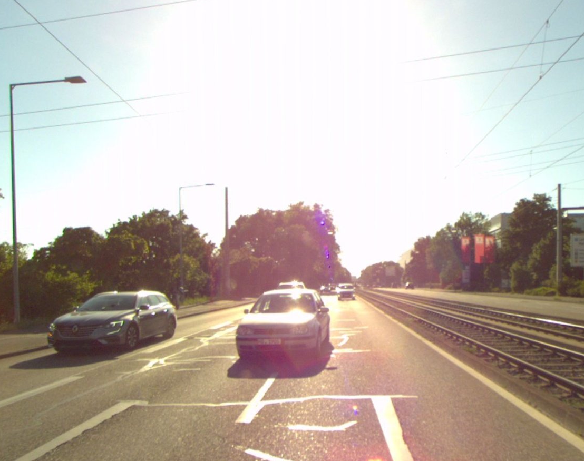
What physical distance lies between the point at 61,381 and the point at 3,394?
3.34 feet

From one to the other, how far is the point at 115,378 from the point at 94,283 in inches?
649

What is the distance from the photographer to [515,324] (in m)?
16.3

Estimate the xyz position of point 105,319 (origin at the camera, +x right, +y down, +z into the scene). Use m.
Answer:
(-4.52, 2.23, 12.12)

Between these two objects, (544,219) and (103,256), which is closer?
(103,256)

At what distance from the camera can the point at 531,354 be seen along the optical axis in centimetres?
1056

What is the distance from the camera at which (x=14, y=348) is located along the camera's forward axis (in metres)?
12.9

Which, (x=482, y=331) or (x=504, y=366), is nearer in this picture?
(x=504, y=366)

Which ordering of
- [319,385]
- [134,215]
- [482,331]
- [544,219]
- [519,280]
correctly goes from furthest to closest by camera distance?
[544,219] → [519,280] → [134,215] → [482,331] → [319,385]

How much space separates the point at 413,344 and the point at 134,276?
39519 mm

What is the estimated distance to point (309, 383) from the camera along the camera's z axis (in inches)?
304

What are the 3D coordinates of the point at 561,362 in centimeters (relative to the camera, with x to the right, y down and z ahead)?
(580, 281, 951)

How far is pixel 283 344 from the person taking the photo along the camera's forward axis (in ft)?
29.8

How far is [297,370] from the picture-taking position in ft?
29.7

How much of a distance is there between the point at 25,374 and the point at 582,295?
153 ft

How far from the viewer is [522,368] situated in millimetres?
8335

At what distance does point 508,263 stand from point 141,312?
6640 cm

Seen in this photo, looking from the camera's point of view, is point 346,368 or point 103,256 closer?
point 346,368

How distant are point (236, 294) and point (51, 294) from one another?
28789mm

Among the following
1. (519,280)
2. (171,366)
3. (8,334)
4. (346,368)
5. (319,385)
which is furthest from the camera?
(519,280)

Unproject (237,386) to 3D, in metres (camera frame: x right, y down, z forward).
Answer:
(-0.86, 2.61, 7.84)

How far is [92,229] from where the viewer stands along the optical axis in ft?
75.4

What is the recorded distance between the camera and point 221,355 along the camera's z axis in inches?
442
